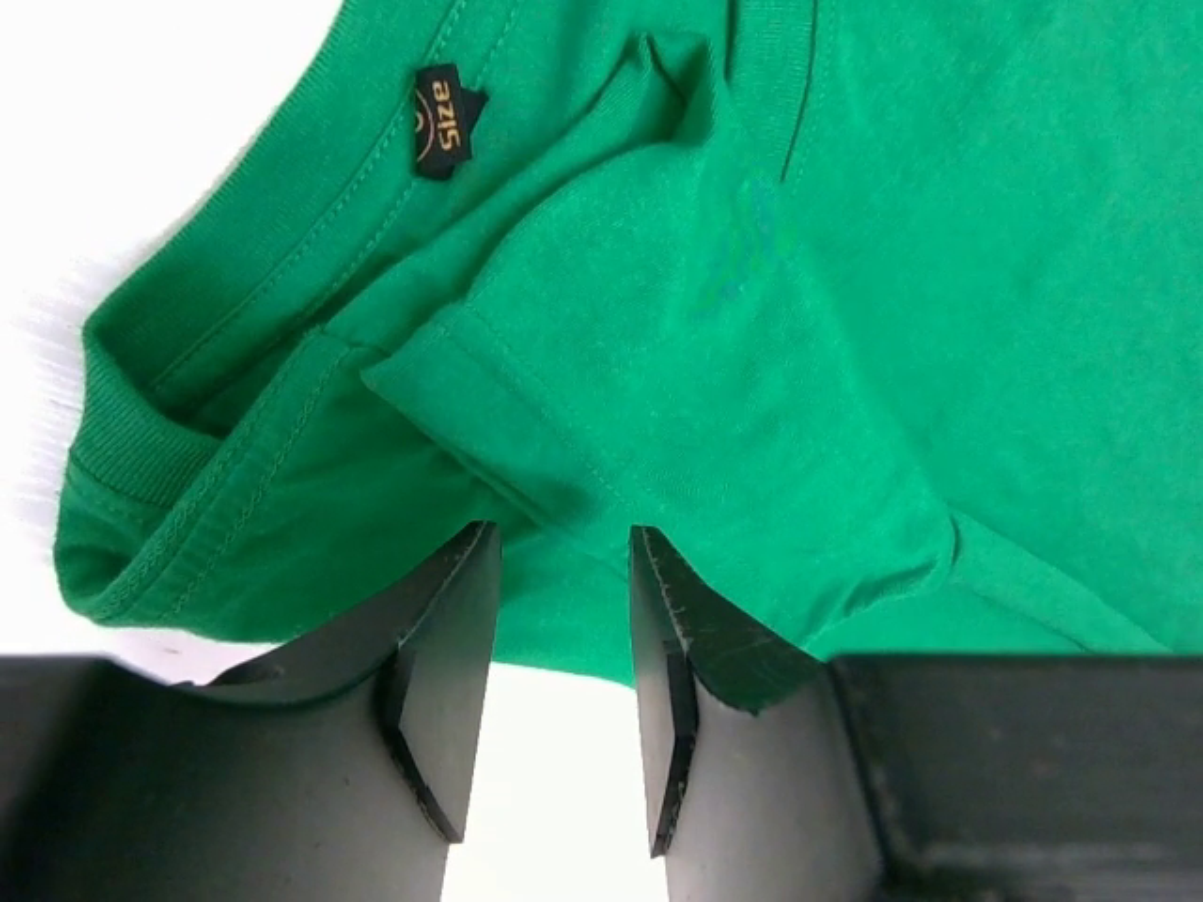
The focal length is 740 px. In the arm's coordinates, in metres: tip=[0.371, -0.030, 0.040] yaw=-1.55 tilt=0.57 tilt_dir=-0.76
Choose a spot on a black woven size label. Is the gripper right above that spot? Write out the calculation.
Black woven size label: pixel (446, 124)
Where the gripper would land: (535, 506)
Gap right in the image ≈ -0.011 m
Gap up in the image ≈ 0.076 m
Image right, in the arm's axes = (cos(yaw), sin(yaw)) = (cos(-1.55), sin(-1.55)) = (0.021, -1.000)
Image up, in the arm's axes = (-sin(yaw), cos(yaw)) = (1.000, 0.021)
Move = gap right × image right + gap up × image up = -0.011 × (0.021, -1.000) + 0.076 × (1.000, 0.021) = (0.076, 0.013) m
Target = tip + move = (0.371, -0.030) + (0.076, 0.013) = (0.447, -0.017) m
Length of the move = √(0.076² + 0.013²) = 0.077 m
Lined up (within 0.02 m)? 0.077 ≥ 0.02, so no
